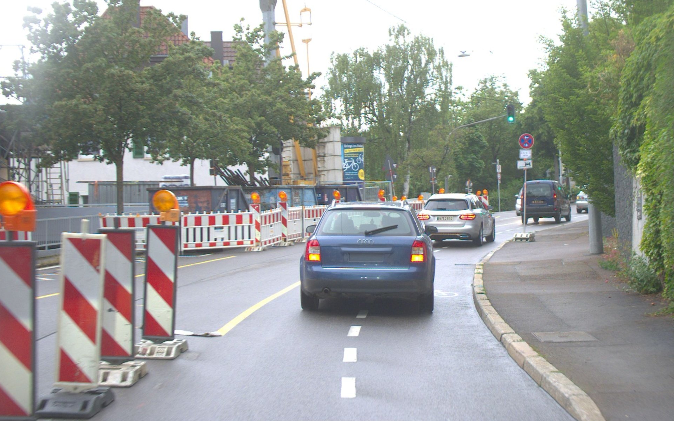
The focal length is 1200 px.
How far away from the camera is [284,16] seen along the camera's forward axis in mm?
49507

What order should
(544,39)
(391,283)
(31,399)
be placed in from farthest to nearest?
1. (544,39)
2. (391,283)
3. (31,399)

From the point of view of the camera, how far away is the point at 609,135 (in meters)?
22.3

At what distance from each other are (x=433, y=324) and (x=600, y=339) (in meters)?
2.92

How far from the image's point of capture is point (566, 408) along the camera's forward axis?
8.67m

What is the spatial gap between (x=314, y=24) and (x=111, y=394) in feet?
141

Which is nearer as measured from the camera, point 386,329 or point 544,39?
point 386,329

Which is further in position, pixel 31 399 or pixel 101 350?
pixel 101 350

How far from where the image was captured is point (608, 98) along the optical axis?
21.6m

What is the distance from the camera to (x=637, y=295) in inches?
629

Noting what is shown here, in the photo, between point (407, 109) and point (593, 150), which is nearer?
point (593, 150)

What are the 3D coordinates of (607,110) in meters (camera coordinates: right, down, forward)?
(4.87, -1.79, 21.68)

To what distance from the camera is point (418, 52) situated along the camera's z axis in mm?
74927

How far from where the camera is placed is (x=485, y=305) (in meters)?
16.0

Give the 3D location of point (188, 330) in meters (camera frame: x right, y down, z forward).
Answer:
(-1.67, 1.35, 13.59)

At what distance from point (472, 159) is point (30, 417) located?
216 feet

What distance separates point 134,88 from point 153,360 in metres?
22.2

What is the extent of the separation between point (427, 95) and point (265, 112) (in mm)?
32094

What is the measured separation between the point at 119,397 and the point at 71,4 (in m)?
26.4

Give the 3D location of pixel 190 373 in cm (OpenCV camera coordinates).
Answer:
(-127, 141, 1048)

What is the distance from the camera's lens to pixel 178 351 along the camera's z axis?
11106 mm

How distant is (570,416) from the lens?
334 inches

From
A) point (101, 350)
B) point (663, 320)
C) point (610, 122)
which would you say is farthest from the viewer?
point (610, 122)
